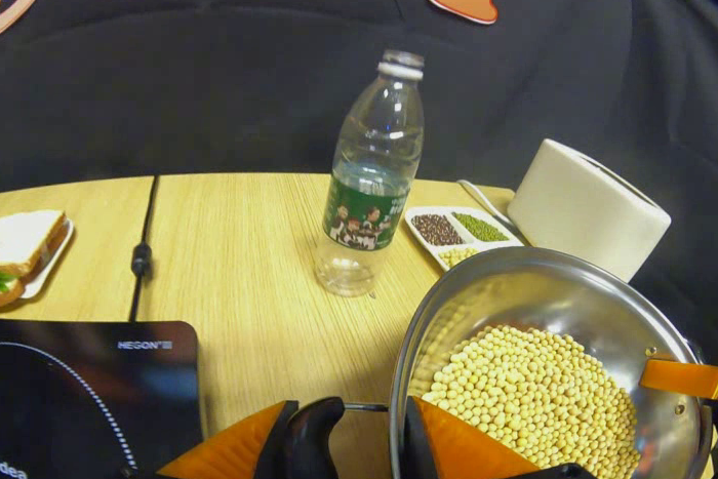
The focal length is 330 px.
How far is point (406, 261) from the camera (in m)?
0.33
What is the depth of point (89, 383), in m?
0.13
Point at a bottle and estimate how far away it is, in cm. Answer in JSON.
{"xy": [380, 140], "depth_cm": 17.6}
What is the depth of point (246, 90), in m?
0.40
